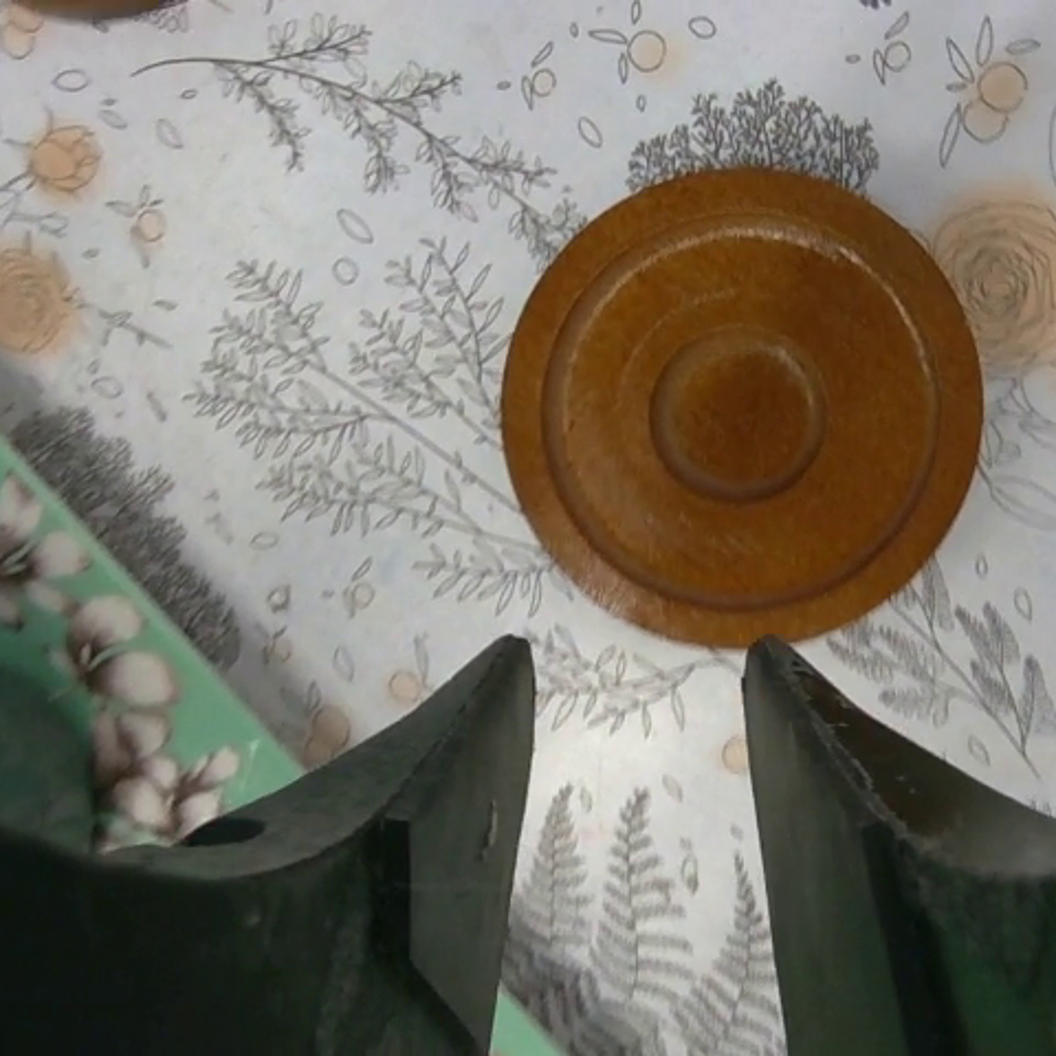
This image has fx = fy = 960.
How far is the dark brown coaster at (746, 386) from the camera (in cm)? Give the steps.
True size ≈ 10.9 cm
Edge pixels: (504, 437), (980, 377)
Size in pixels = √((980 - 504)² + (437 - 377)²) = 480 px
Depth = focal length · true size / size in pixels = 960 · 10.9 / 480 = 21.8 cm
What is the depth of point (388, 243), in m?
0.236
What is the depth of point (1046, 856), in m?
0.065
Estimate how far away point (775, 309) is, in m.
0.215
